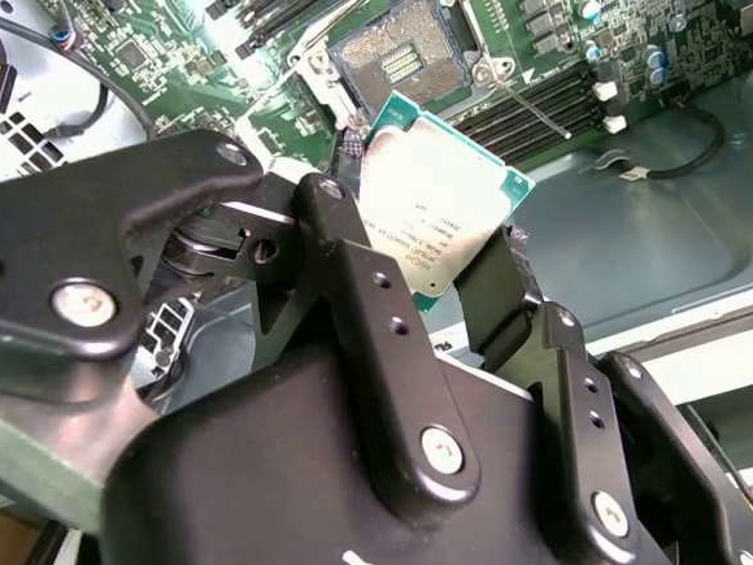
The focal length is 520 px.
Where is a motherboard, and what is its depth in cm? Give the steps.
Pixel: (279, 74)
Edge pixels: (122, 85), (709, 85)
Size in pixels = 709 - 122 = 587 px
Physical size ~ 31.7 cm
Distance from the camera = focal length * physical size / size in pixels = 520 * 31.7 / 587 = 28.1 cm
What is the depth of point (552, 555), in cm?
7.2
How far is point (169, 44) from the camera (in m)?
0.263
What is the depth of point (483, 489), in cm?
7.5
